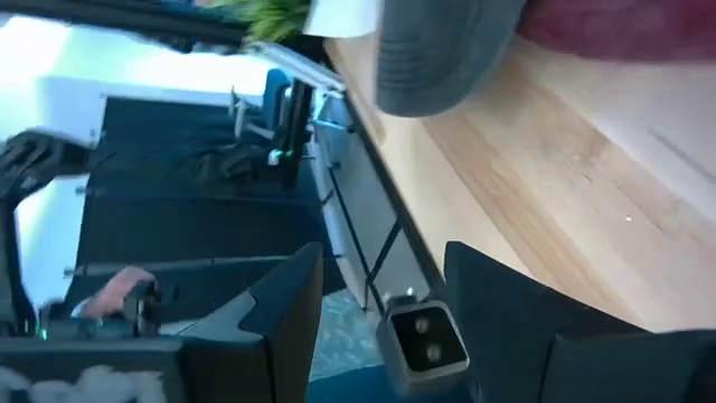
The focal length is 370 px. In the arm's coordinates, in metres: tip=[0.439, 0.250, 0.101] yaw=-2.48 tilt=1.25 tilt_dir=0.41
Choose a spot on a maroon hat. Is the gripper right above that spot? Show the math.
Maroon hat: pixel (627, 27)
Going straight down, the gripper lands at: (634, 238)
Offset right in the image ≈ -0.011 m
Offset up in the image ≈ 0.083 m
Image right, in the arm's axes = (cos(yaw), sin(yaw)) = (cos(-2.48), sin(-2.48)) = (-0.789, -0.614)
Image up, in the arm's axes = (-sin(yaw), cos(yaw)) = (0.614, -0.789)
Move = offset right × image right + offset up × image up = -0.011 × (-0.789, -0.614) + 0.083 × (0.614, -0.789) = (0.060, -0.059) m
New position = tip + move = (0.439, 0.250) + (0.060, -0.059) = (0.499, 0.191) m
Length of the move = √(0.060² + (-0.059)²) = 0.084 m
Lined up (within 0.02 m)? 0.084 ≥ 0.02, so no
